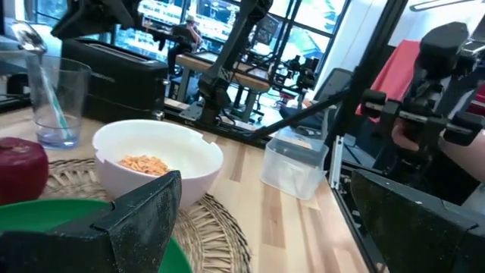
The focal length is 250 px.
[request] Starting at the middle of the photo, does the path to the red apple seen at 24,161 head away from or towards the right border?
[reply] away from
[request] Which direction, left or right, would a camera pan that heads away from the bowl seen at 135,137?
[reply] right
